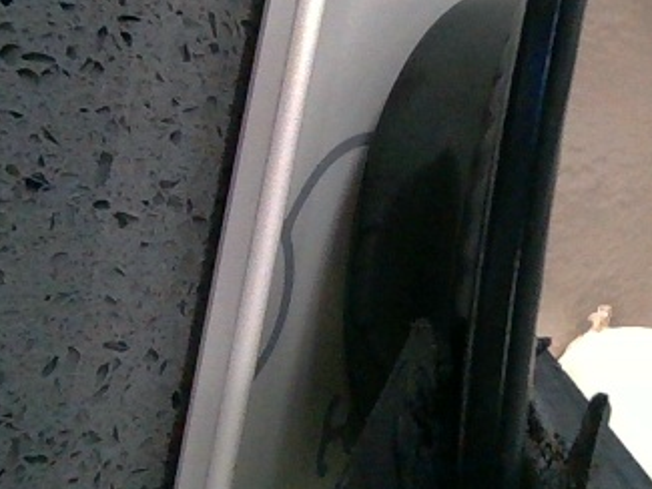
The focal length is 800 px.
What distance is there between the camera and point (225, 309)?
11.3cm

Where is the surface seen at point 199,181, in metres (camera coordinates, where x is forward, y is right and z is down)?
(0.113, -0.018, -0.009)

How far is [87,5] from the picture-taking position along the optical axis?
0.092m

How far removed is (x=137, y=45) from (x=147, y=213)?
0.022 metres

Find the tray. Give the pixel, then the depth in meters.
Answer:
(346, 59), 0.130 meters

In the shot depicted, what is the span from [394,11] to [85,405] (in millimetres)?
82

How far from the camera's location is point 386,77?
0.141 m

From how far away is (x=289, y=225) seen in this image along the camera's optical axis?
0.126 metres

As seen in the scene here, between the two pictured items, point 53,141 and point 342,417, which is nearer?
point 53,141

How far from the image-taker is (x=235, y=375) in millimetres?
112

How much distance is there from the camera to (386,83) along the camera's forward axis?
0.141 meters

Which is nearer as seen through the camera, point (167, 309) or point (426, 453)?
point (426, 453)

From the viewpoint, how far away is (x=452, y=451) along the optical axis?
0.075 metres

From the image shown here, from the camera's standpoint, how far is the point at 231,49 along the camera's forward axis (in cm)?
11.2

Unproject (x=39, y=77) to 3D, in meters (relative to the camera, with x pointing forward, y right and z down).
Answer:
(0.090, -0.032, -0.019)

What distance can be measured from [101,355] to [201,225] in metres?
0.022

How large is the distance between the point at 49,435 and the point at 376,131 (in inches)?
2.78
